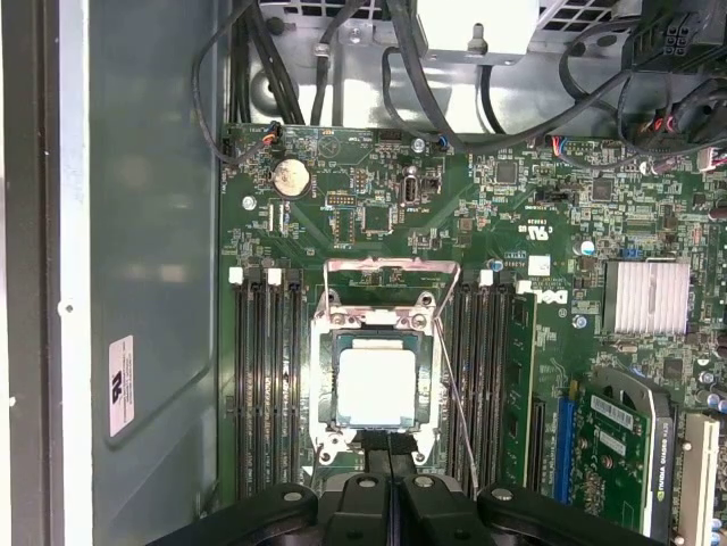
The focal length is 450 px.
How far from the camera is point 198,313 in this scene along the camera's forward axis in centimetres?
22.8

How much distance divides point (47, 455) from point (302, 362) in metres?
0.157

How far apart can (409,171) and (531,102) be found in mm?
95

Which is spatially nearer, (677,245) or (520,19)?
(520,19)

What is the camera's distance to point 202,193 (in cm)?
23.1

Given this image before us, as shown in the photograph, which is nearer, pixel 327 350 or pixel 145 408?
pixel 145 408

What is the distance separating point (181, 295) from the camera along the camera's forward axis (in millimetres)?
203

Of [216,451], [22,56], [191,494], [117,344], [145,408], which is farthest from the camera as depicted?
[216,451]

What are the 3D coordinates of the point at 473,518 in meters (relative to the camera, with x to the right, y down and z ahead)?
(0.023, 0.051, 0.095)

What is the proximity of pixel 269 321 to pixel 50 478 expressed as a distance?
151 mm

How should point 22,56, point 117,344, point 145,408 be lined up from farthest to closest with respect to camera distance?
1. point 145,408
2. point 117,344
3. point 22,56

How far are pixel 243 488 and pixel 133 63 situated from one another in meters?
0.227

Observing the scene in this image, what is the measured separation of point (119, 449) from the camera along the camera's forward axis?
5.83 inches

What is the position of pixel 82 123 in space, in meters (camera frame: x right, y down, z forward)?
(-0.067, -0.037, 0.105)

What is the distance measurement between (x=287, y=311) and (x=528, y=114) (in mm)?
188

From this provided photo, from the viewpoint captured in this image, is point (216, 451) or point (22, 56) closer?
point (22, 56)

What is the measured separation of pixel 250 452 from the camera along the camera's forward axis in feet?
0.862

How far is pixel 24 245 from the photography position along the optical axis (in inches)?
4.12

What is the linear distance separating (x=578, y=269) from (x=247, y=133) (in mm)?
209

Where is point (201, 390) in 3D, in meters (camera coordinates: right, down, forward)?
(-0.086, 0.059, 0.237)

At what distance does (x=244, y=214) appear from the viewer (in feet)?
0.836

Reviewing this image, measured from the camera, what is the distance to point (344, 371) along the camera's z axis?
0.838 feet

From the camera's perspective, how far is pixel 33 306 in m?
0.105
